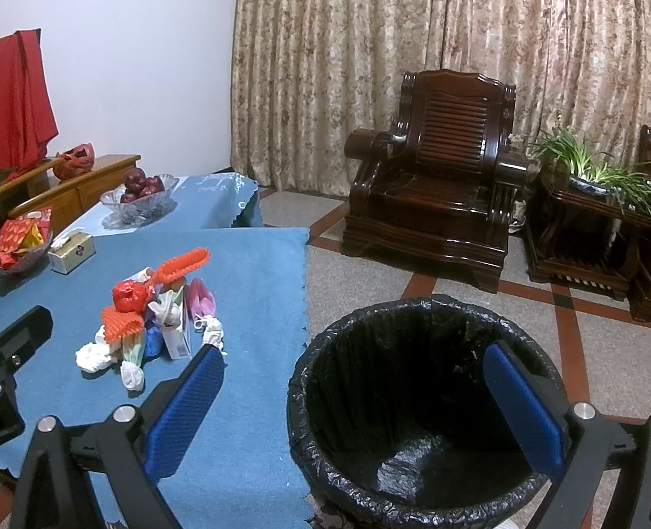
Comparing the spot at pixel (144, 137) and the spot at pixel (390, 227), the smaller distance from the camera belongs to the spot at pixel (390, 227).
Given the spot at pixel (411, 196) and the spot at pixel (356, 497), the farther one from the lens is the spot at pixel (411, 196).
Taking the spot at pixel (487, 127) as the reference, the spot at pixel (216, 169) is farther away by 1.05 m.
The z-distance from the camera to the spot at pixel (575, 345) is 0.99 m.
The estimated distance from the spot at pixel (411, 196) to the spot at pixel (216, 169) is 1.88 m.
